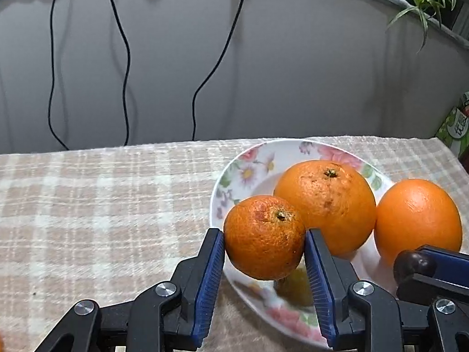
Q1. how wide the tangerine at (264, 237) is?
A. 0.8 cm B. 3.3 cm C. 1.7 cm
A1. B

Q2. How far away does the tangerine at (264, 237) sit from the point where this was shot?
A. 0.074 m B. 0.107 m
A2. B

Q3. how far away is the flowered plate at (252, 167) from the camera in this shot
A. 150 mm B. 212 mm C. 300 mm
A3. B

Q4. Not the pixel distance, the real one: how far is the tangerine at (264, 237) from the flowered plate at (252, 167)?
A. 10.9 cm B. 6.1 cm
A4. A

